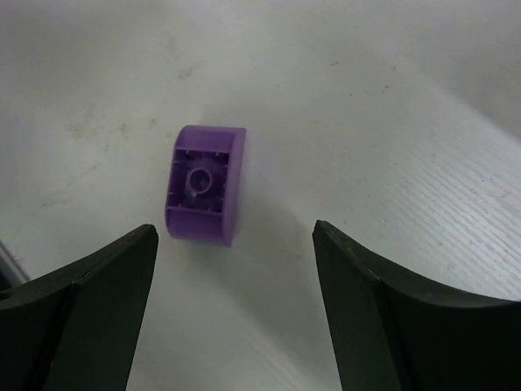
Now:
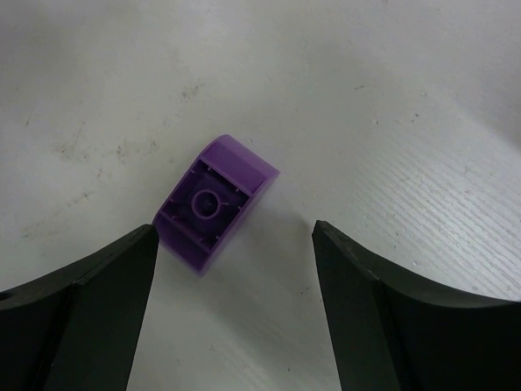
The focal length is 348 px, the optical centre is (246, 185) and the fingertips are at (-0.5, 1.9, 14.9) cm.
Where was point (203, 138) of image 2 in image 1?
[196, 115]
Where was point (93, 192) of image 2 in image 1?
[101, 164]
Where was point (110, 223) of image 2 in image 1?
[116, 192]
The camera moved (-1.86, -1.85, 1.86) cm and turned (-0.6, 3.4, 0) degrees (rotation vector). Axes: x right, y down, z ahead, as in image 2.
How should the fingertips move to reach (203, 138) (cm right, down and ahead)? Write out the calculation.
Match in image 1: (196, 115)
Lens distortion: small
Corrected for the turn = (196, 115) rotated by (0.6, -3.4, 0) degrees = (175, 110)
Shift in x = 175 - 203 = -28 px
Pixels from centre = 175 - 246 = -71 px
Depth = (focal length * move right - pixels from centre * move ahead) / shift = (348 * (-1.86) - (-71) * 1.86) / (-28) = (-647.28 - (-132.06)) / (-28) = -515.22 / (-28) = 18.4 cm
Right of the camera = (x - centre x) * depth / focal length = (203 - 246) * 18.4 / 348 = -2.3 cm
Down from the camera = (y - centre y) * depth / focal length = (138 - 185) * 18.4 / 348 = -2.5 cm
Offset = (right, down, depth) - fingertips = (-2.3, -2.5, 18.4) - (-0.5, 1.9, 14.9) = (-1.8, -4.4, 3.5) cm
If I closed now, would that point be between the fingertips? no
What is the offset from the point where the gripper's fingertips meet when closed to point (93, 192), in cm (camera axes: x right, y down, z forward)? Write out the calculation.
Match in image 1: (101, 164)
Lens distortion: small
Corrected for the turn = (101, 164) rotated by (0.6, -3.4, 0) degrees = (76, 160)
Shift in y = 160 - 192 = -32 px
Pixels from centre = 160 - 185 = -25 px
Depth = (focal length * move down - pixels from centre * move ahead) / shift = (348 * (-1.85) - (-25) * 1.86) / (-32) = (-643.8 - (-46.5)) / (-32) = -597.3 / (-32) = 18.7 cm
Right of the camera = (x - centre x) * depth / focal length = (93 - 246) * 18.7 / 348 = -8.2 cm
Down from the camera = (y - centre y) * depth / focal length = (192 - 185) * 18.7 / 348 = 0.4 cm
Offset = (right, down, depth) - fingertips = (-8.2, 0.4, 18.7) - (-0.5, 1.9, 14.9) = (-7.7, -1.5, 3.8) cm
If I closed now, would that point be between the fingertips? no
